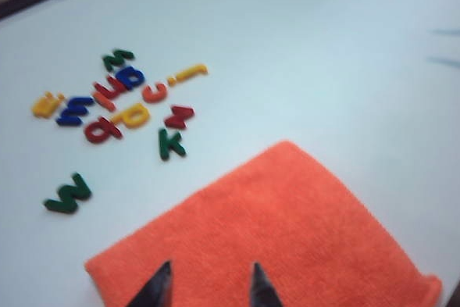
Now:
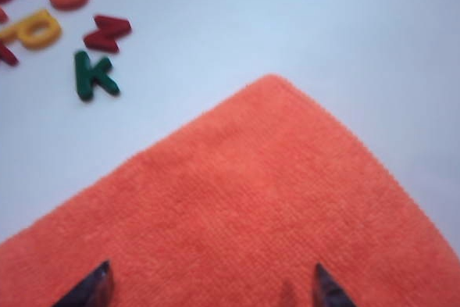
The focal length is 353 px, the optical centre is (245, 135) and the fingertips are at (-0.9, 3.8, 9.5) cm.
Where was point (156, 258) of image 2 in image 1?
[207, 253]
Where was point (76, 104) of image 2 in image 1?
[158, 162]
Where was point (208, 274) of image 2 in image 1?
[239, 262]
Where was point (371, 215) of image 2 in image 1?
[344, 226]
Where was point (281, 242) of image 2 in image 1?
[285, 242]
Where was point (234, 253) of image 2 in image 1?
[256, 249]
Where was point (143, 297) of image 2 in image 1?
[199, 276]
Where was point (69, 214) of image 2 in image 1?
[157, 225]
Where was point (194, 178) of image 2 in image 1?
[232, 205]
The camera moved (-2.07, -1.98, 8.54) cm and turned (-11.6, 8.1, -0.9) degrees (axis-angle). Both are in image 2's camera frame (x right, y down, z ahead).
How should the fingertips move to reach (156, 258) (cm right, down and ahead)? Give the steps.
In image 1: (207, 253)
Lens distortion: small
Without the rotation = (207, 253) rotated by (11.6, -8.1, 0.9) degrees = (157, 178)
Disparity in y = 178 - 258 = -80 px
Pixels from centre = 178 - 135 = 43 px
Depth = (focal length · move down - pixels from centre · move ahead) / disparity = (353 · (-1.98) - 43 · 8.54) / (-80) = (-698.94 - 367.22) / (-80) = -1066.16 / (-80) = 13.3 cm
Right of the camera = (x - centre x) · depth / focal length = (156 - 245) · 13.3 / 353 = -3.4 cm
Down from the camera = (y - centre y) · depth / focal length = (258 - 135) · 13.3 / 353 = 4.6 cm
Offset = (right, down, depth) - fingertips = (-3.4, 4.6, 13.3) - (-0.9, 3.8, 9.5) = (-2.5, 0.8, 3.8) cm
Between the fingers? no
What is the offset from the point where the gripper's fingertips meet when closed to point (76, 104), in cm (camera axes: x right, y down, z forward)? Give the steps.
In image 1: (158, 162)
Lens distortion: small
Without the rotation = (158, 162) rotated by (11.6, -8.1, 0.9) degrees = (102, 88)
Disparity in x = 102 - 76 = 26 px
Pixels from centre = 102 - 245 = -143 px
Depth = (focal length · move right - pixels from centre · move ahead) / disparity = (353 · (-2.07) - (-143) · 8.54) / 26 = (-730.71 - (-1221.22)) / 26 = 490.51 / 26 = 18.9 cm
Right of the camera = (x - centre x) · depth / focal length = (76 - 245) · 18.9 / 353 = -9.0 cm
Down from the camera = (y - centre y) · depth / focal length = (104 - 135) · 18.9 / 353 = -1.7 cm
Offset = (right, down, depth) - fingertips = (-9.0, -1.7, 18.9) - (-0.9, 3.8, 9.5) = (-8.1, -5.5, 9.4) cm
Between the fingers? no
